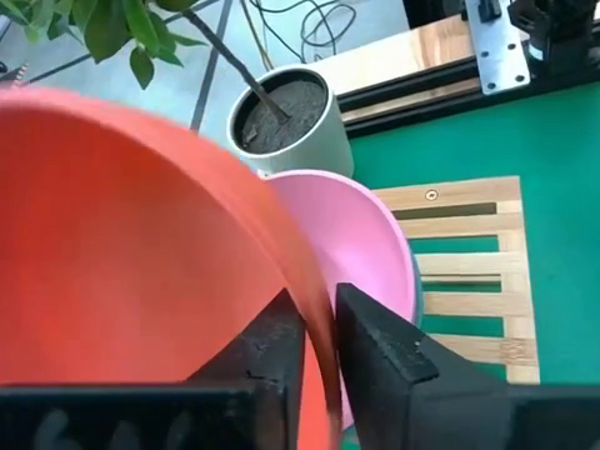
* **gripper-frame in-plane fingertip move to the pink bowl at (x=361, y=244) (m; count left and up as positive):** -0.04, -0.04
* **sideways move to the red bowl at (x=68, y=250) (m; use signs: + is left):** 0.09
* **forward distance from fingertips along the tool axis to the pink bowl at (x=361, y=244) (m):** 0.14
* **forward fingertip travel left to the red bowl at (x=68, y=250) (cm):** 5
